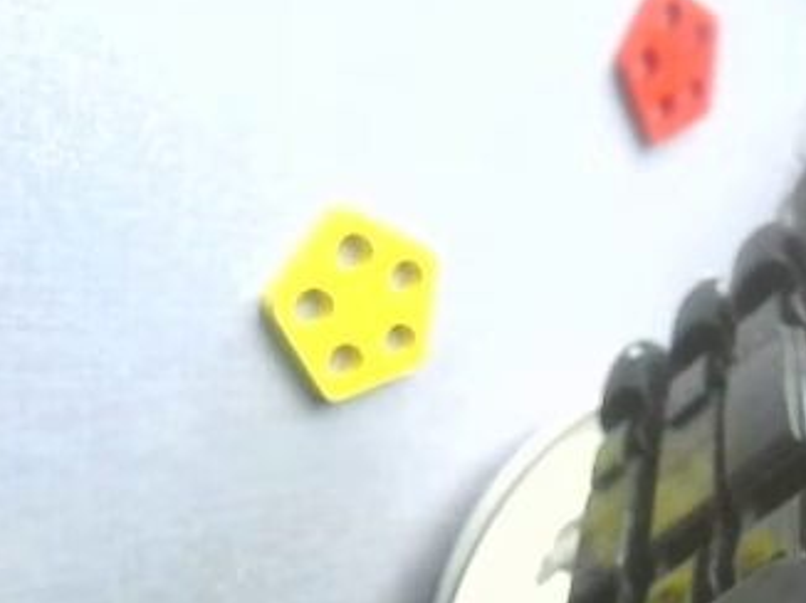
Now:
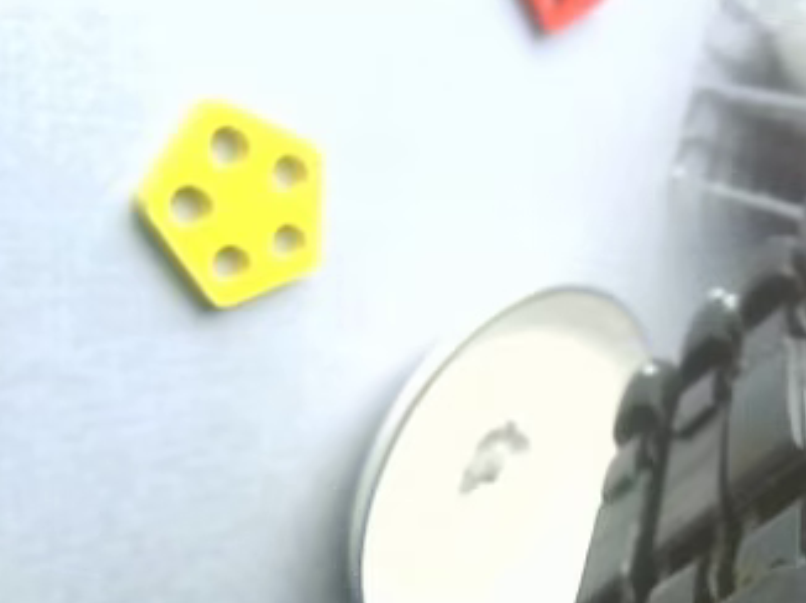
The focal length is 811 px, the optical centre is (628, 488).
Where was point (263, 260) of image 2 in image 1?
[374, 357]
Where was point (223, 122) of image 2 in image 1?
[351, 230]
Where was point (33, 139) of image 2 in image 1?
[176, 243]
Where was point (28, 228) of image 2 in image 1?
[163, 325]
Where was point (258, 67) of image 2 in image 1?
[385, 179]
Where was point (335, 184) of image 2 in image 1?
[447, 287]
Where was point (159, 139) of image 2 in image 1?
[290, 244]
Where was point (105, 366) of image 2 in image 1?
[219, 455]
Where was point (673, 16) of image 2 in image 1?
[771, 127]
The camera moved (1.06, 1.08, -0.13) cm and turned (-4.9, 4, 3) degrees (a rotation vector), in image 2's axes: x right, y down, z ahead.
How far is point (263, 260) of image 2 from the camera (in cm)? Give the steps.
In image 1: (374, 357)
Lens distortion: small
With the camera's turn undone = (374, 357) rotated by (4.9, -4, -3) degrees = (297, 296)
Shift in y = 296 - 260 = 36 px
Pixels from centre = 296 - 488 = -192 px
Depth = (focal length * move down - pixels from centre * move ahead) / shift = (811 * 1.08 - (-192) * (-0.13)) / 36 = (875.88 - 24.96) / 36 = 850.92 / 36 = 23.6 cm
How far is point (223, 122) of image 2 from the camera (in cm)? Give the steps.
In image 1: (351, 230)
Lens distortion: small
With the camera's turn undone = (351, 230) rotated by (4.9, -4, -3) degrees = (260, 160)
Shift in y = 160 - 122 = 38 px
Pixels from centre = 160 - 488 = -328 px
Depth = (focal length * move down - pixels from centre * move ahead) / shift = (811 * 1.08 - (-328) * (-0.13)) / 38 = (875.88 - 42.64) / 38 = 833.24 / 38 = 21.9 cm
